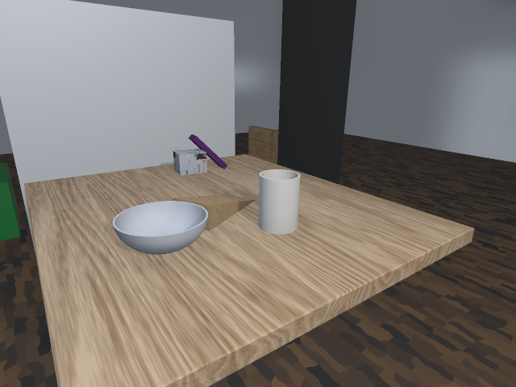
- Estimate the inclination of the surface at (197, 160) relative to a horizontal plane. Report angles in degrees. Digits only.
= 90
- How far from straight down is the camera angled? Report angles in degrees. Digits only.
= 71
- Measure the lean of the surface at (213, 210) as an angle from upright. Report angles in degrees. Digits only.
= 0
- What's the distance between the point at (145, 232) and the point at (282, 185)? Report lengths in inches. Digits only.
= 9.3
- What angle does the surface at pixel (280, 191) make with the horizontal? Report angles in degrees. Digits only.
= 90
